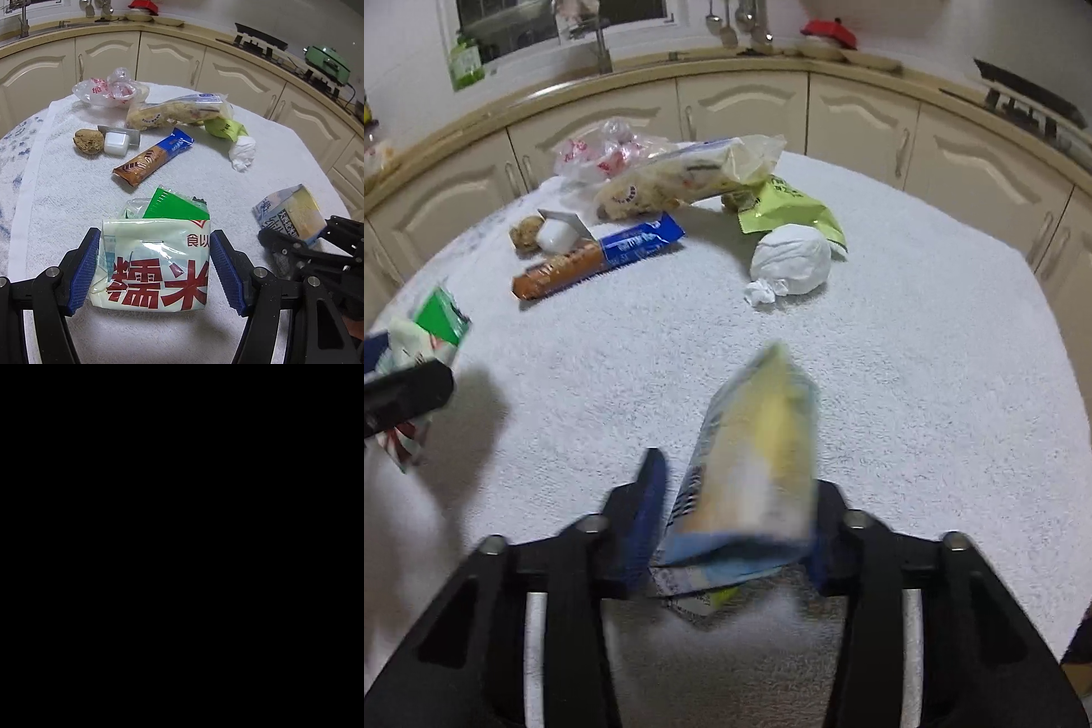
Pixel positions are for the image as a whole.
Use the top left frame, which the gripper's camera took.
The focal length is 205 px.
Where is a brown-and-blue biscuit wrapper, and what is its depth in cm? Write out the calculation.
Location: (153, 160)
Edge pixels: (148, 149), (160, 167)
Apparent span = √((160 − 148)² + (167 − 149)²) = 22 px
Real span ≈ 2.6 cm
Depth = focal length × real span / apparent span = 205 × 2.6 / 22 = 24.2 cm
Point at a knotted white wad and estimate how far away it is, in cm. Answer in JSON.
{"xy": [242, 152], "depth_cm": 25.9}
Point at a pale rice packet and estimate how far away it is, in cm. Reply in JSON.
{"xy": [155, 265], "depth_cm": 10.4}
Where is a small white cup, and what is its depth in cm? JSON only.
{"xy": [117, 144], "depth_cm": 23.2}
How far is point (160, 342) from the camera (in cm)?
12.0
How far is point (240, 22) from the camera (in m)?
0.930
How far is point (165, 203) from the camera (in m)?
0.121
